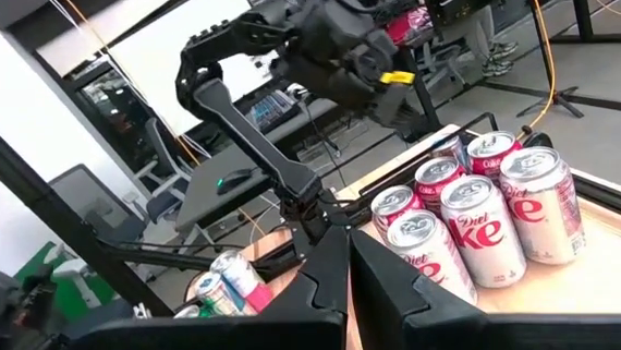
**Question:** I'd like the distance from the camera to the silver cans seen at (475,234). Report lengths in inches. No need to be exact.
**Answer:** 14 inches

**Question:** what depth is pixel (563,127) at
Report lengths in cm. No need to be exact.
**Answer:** 199 centimeters

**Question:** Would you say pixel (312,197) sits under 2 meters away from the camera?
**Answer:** yes

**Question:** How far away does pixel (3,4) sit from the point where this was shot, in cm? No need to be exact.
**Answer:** 296 centimeters

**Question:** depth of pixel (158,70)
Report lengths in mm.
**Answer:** 3123 millimeters

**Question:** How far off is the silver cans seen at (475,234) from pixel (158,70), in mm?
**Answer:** 3292 millimeters

